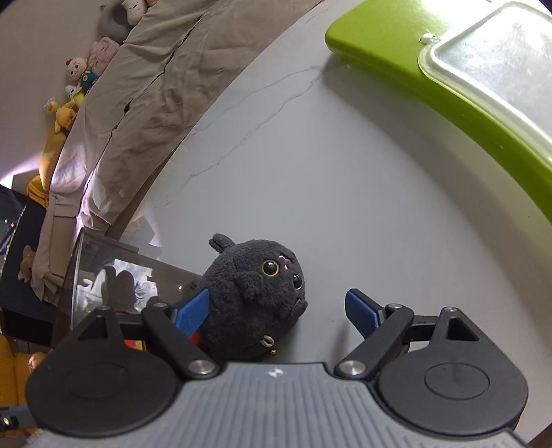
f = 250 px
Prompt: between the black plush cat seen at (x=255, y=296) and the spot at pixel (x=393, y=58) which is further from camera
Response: spot at pixel (x=393, y=58)

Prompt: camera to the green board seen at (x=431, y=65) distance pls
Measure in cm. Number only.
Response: 12.9

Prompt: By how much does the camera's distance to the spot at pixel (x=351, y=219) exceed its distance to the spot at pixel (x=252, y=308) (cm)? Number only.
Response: 5.3

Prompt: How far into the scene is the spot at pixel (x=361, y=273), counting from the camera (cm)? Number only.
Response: 16.1

